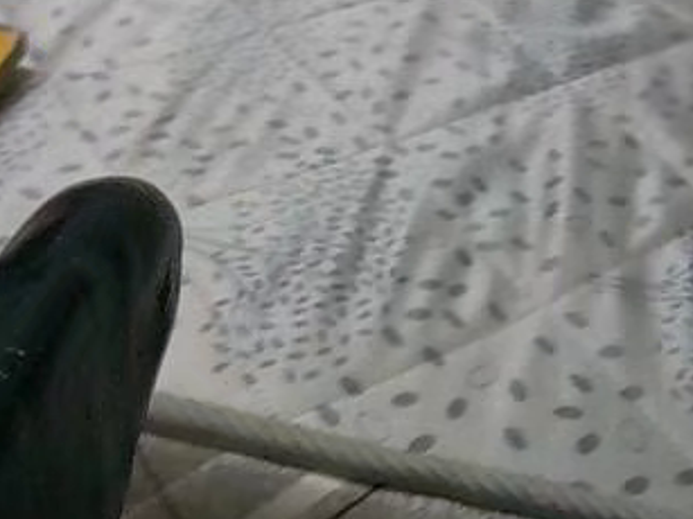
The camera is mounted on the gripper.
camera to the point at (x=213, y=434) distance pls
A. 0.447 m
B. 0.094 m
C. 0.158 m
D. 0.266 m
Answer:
D. 0.266 m
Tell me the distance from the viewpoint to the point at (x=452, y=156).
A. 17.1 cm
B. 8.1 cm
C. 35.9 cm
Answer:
C. 35.9 cm
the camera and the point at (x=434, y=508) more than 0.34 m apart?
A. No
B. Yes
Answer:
A. No
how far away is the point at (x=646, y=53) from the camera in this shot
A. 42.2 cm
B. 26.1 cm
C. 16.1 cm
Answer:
A. 42.2 cm
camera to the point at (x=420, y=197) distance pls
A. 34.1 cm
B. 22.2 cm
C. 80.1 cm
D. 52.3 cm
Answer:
A. 34.1 cm
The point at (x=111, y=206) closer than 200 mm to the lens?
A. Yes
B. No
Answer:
A. Yes
